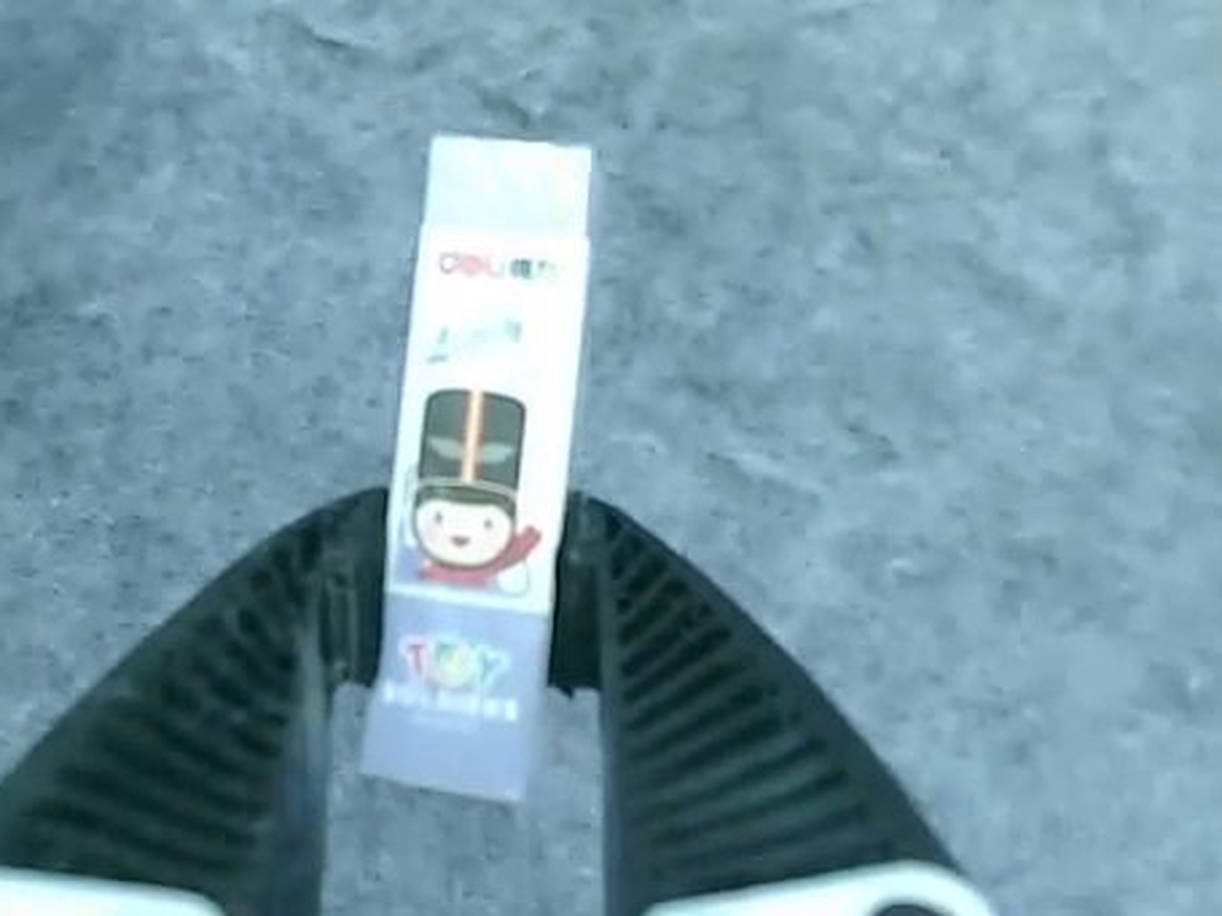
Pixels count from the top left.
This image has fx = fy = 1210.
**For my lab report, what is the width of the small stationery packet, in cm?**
1.7 centimetres

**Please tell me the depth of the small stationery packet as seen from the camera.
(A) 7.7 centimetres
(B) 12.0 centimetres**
B

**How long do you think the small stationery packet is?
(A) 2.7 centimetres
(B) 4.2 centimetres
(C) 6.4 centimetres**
C

